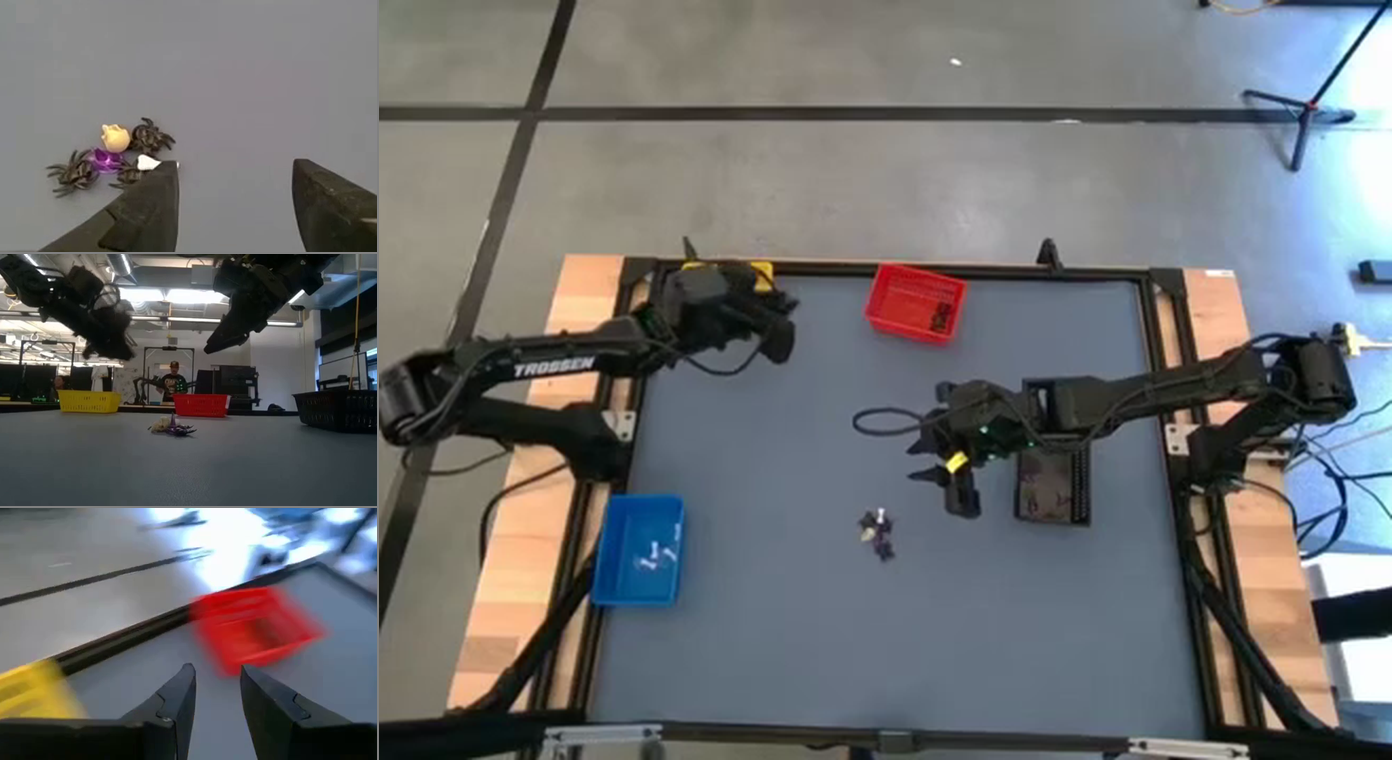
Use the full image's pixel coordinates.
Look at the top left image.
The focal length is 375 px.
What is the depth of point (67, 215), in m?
0.225
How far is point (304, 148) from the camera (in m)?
0.233
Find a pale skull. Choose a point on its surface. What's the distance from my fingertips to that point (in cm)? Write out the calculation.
Where the fingertips would meet: at (236, 183), depth ≈ 10.9 cm
Pale skull: at (114, 137), depth ≈ 23.2 cm
Ahead = object depth - fingertip depth = 23.2 - 10.9 = 12.3 cm
Right of the fingertips ≈ -6.4 cm
Down from the fingertips ≈ -0.7 cm
Distance = sqrt(ahead^2 + right^2 + down^2) = sqrt(12.3^2 + (-6.4)^2 + (-0.7)^2) = 13.9 cm
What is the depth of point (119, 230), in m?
0.066
